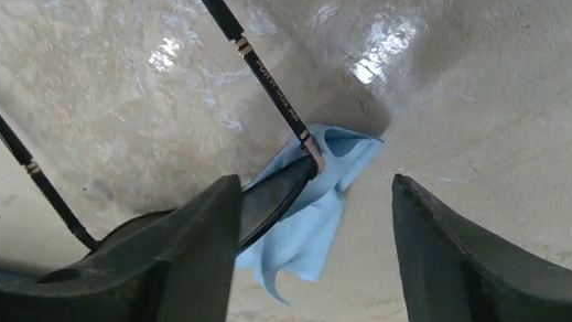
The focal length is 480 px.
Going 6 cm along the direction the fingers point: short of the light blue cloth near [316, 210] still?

No.

